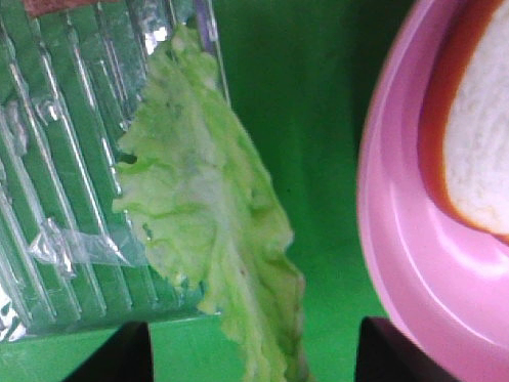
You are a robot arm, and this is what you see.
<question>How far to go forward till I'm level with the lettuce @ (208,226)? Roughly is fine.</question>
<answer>Close to 7 centimeters.</answer>
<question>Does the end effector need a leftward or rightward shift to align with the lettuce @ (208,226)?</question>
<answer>Left, no doubt.</answer>
